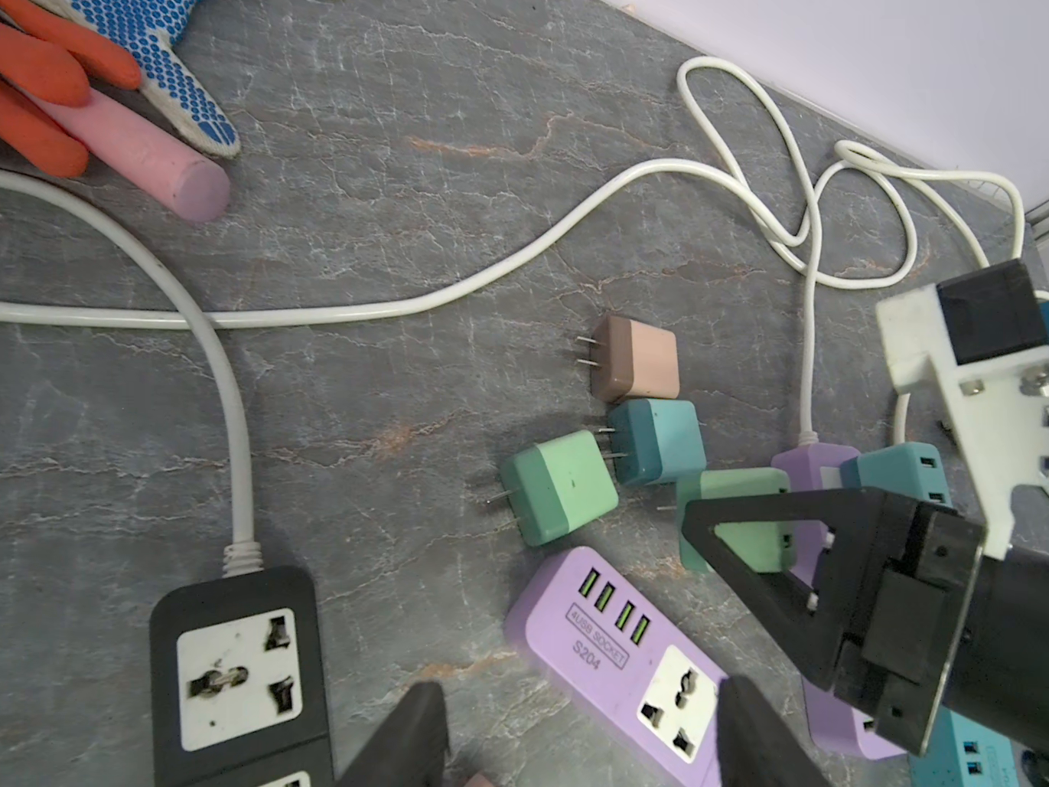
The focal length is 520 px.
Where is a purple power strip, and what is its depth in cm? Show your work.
Pixel: (585, 625)
Endpoints: (605, 722), (683, 635)
Span in the image = √((683 − 605)² + (722 − 635)²) = 117 px
Physical span ≈ 5.1 cm
Depth = focal length × physical span / span in the image = 520 × 5.1 / 117 = 22.7 cm
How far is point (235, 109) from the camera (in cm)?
26.6
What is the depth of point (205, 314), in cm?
22.5
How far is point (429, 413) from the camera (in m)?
0.258
